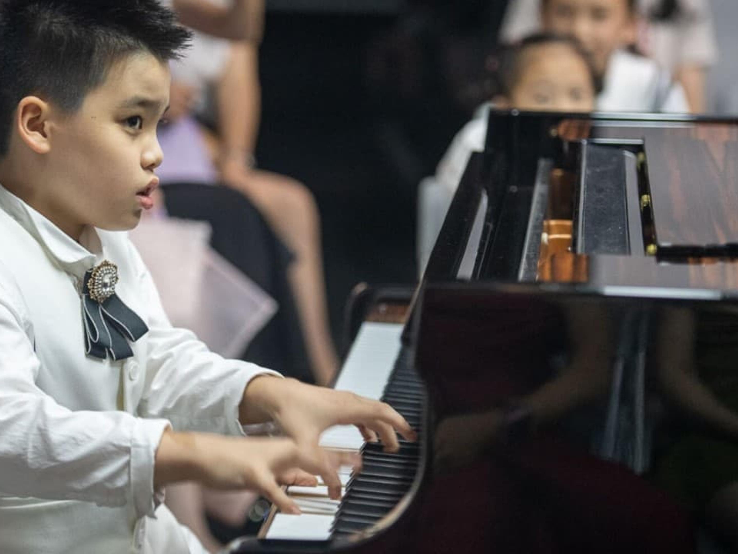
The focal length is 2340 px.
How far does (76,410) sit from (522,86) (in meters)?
3.70

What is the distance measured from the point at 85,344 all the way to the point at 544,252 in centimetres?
65

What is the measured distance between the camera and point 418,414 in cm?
274

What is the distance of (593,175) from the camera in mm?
3055

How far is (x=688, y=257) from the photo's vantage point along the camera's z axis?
2.30 m

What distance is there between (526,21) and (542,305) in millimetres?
5018

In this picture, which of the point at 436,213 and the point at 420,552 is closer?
the point at 420,552

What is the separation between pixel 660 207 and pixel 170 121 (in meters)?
3.67

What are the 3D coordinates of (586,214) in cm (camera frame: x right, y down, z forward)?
(25, -7, 269)

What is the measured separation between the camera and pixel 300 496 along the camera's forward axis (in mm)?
2433

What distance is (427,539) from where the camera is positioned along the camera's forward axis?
6.49ft

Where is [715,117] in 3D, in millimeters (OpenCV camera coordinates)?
(550, -254, 3730)

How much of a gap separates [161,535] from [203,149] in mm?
3857

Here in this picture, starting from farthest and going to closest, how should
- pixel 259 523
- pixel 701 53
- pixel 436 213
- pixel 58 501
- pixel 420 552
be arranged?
1. pixel 701 53
2. pixel 436 213
3. pixel 259 523
4. pixel 58 501
5. pixel 420 552

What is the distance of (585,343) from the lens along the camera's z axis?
77.7 inches

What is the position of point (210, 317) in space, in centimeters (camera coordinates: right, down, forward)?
(-40, 10, 595)

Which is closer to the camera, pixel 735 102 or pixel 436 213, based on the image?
pixel 436 213

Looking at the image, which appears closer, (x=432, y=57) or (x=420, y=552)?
(x=420, y=552)

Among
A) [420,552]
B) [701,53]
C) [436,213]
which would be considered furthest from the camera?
[701,53]

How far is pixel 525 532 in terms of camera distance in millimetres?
2017

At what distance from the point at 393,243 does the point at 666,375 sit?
626 centimetres

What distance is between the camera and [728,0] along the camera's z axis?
7880 mm

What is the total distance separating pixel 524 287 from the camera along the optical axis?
1.97 meters
